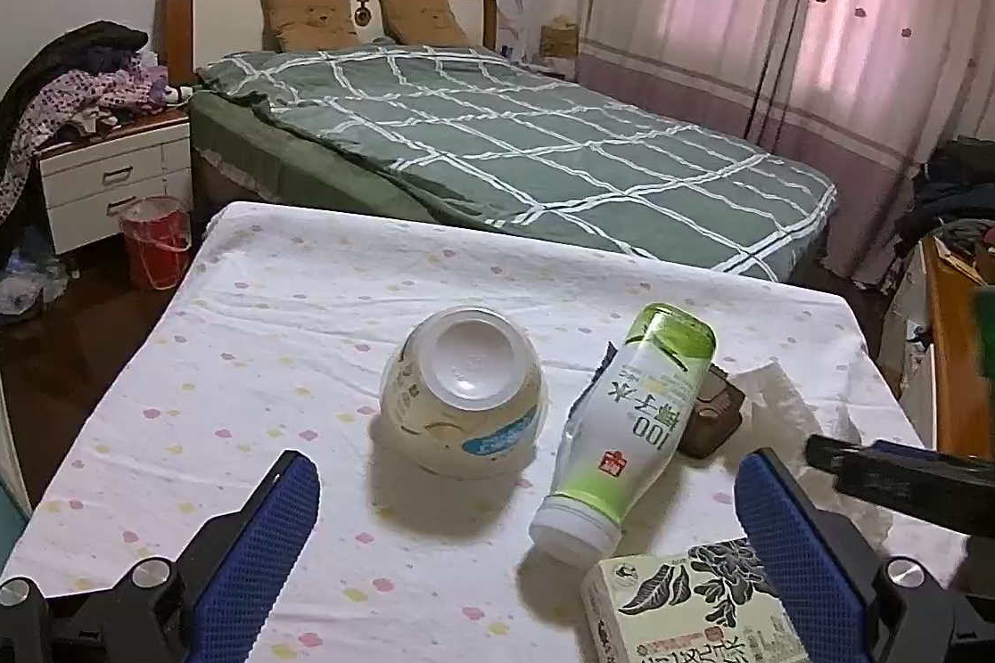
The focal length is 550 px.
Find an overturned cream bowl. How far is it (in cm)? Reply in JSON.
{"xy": [464, 393], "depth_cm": 25.2}
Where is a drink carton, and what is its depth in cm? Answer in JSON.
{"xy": [695, 635], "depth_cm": 18.8}
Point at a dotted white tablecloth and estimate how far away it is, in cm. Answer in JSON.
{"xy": [310, 349], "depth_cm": 34.5}
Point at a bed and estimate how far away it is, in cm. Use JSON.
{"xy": [526, 143], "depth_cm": 154.0}
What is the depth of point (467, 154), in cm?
133.7
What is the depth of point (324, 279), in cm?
41.3
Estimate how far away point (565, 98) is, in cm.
229.1
